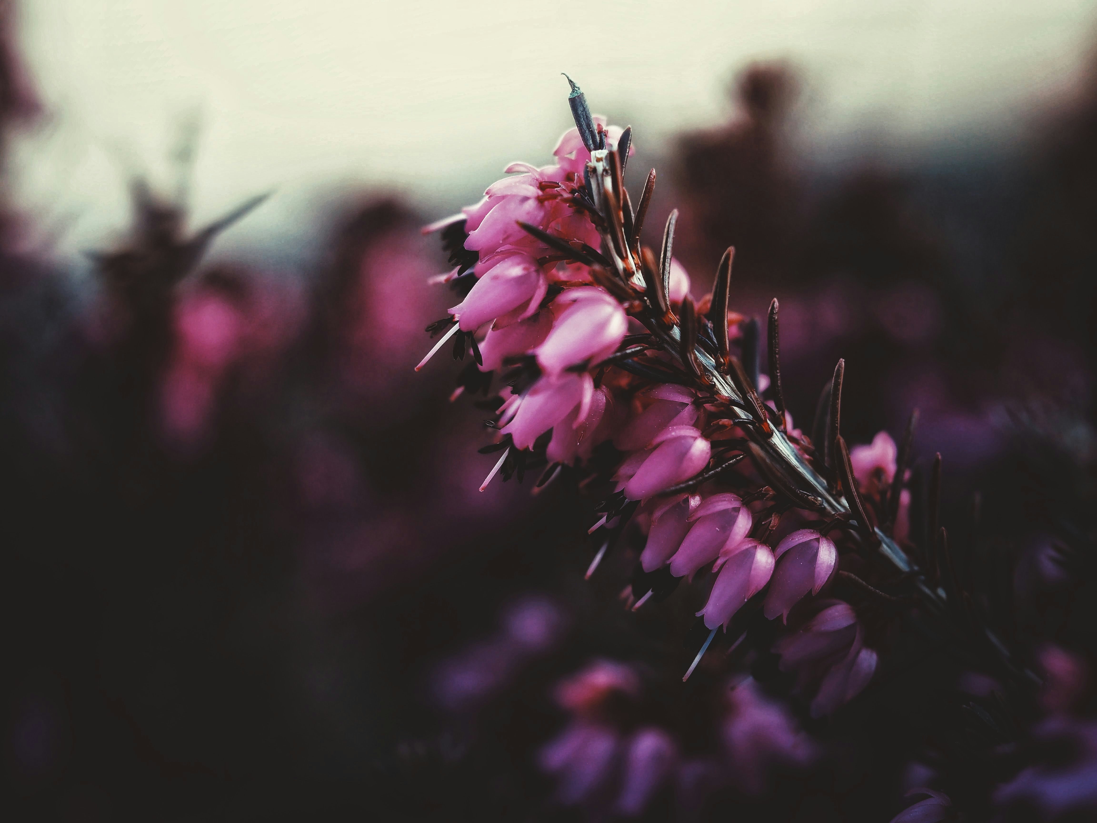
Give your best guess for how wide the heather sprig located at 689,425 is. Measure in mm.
19
